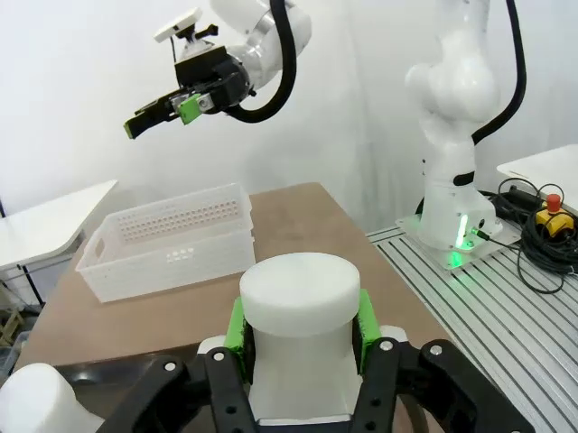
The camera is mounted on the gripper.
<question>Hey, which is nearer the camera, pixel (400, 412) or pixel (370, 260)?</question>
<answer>pixel (400, 412)</answer>
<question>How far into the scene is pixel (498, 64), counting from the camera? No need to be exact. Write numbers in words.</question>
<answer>one hundred forty-four centimetres</answer>
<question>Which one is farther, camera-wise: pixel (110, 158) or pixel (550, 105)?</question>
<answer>pixel (550, 105)</answer>
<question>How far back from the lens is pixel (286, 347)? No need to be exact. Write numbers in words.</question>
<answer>twelve centimetres</answer>
